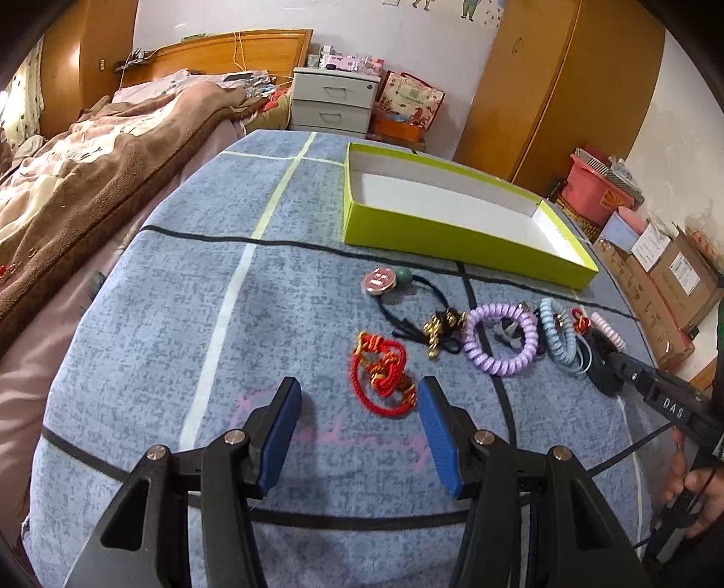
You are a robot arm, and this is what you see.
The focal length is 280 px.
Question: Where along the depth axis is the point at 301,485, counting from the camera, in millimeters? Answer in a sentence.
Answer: It's roughly 95 mm from the lens.

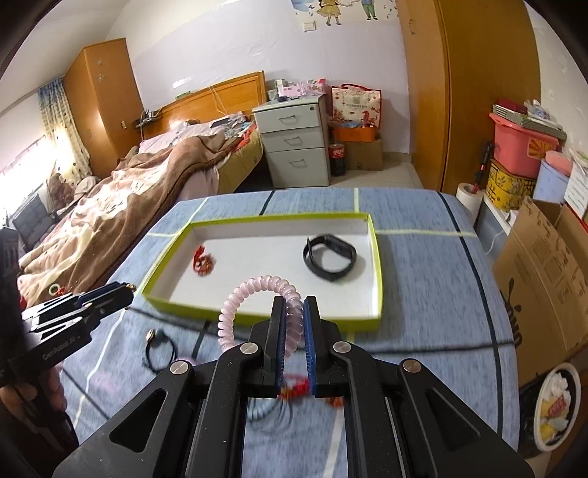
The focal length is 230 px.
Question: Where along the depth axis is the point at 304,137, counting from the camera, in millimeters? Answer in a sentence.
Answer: It's roughly 1223 mm from the lens.

